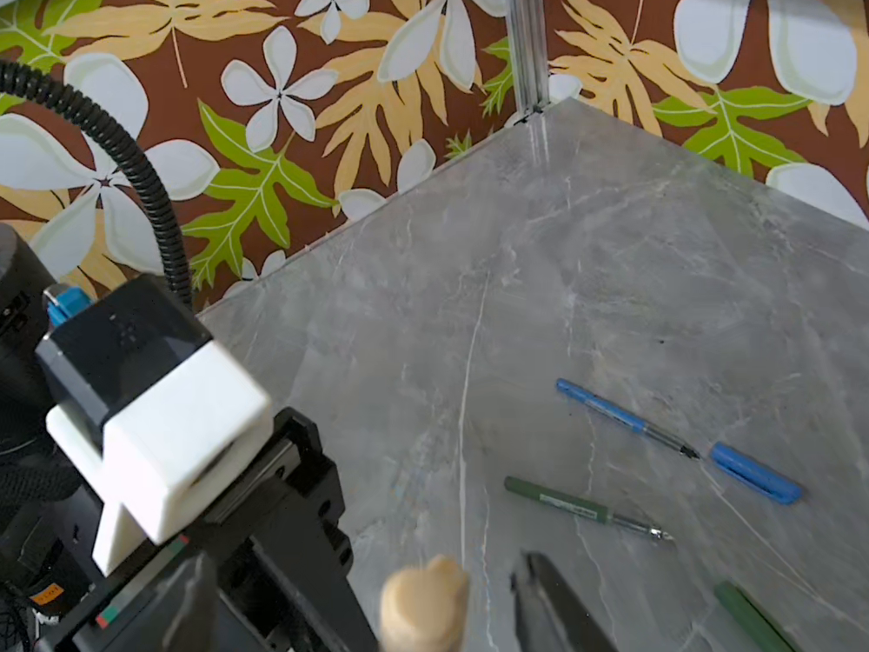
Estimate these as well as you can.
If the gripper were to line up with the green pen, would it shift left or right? right
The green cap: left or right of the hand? right
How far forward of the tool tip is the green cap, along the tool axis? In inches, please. 6.7
